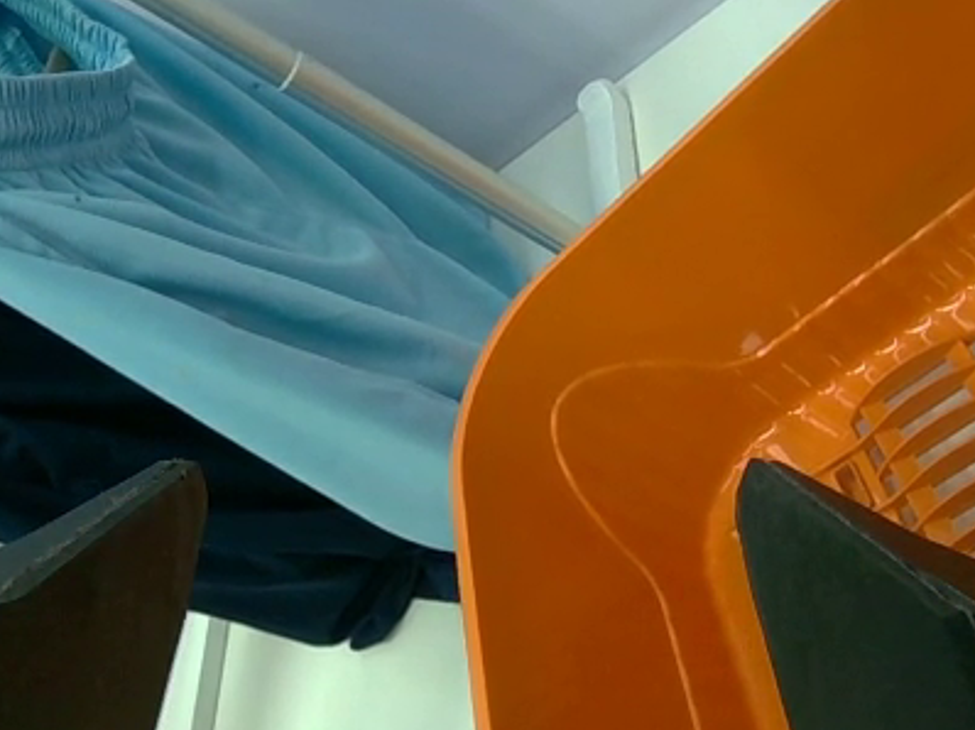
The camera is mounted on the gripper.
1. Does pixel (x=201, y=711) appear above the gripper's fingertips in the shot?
No
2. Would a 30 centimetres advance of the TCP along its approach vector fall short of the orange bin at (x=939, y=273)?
No
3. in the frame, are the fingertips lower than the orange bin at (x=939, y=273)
Yes
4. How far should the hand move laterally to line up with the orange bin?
Right 19.6 centimetres
